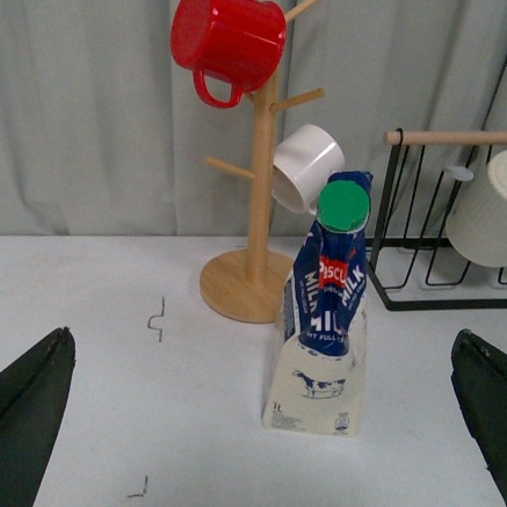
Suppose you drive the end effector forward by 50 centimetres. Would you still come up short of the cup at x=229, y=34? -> No.
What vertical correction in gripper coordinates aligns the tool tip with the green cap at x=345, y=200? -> Down: 0.051 metres.
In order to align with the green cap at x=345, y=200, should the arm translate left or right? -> Right.
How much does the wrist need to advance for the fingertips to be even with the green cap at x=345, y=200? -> 0.173 metres.
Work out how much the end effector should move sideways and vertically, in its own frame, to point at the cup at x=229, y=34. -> Right: 0.004 metres, up: 0.027 metres.
